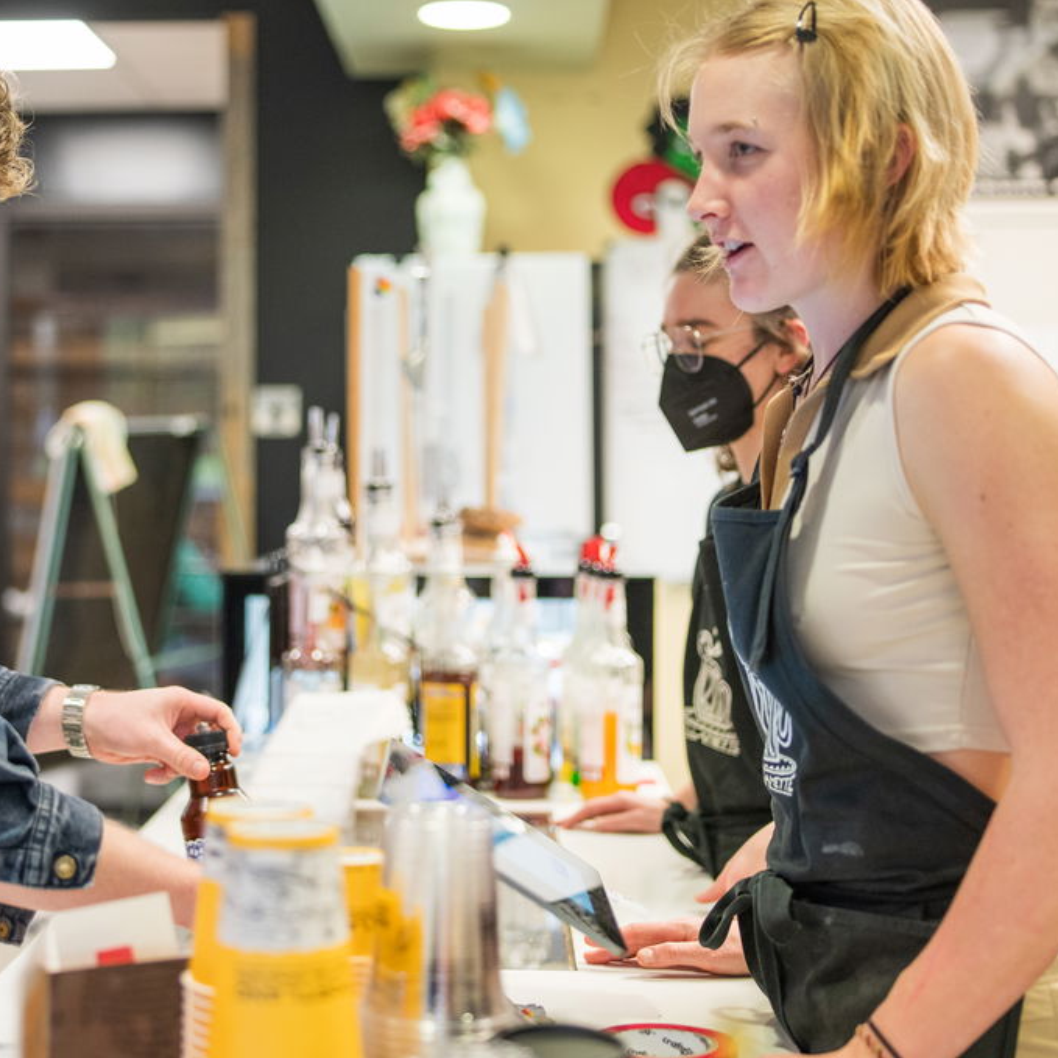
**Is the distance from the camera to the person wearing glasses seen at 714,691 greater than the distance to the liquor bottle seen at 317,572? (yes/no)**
No.

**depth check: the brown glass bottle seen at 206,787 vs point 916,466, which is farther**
The brown glass bottle seen at 206,787 is farther.

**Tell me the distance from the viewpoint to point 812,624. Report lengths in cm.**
194.0 cm from the camera.

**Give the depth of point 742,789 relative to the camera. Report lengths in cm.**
Maybe 254.8 cm.

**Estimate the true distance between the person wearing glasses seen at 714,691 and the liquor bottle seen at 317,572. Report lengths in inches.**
Close to 30.7 in.

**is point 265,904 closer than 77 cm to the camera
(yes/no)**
No.

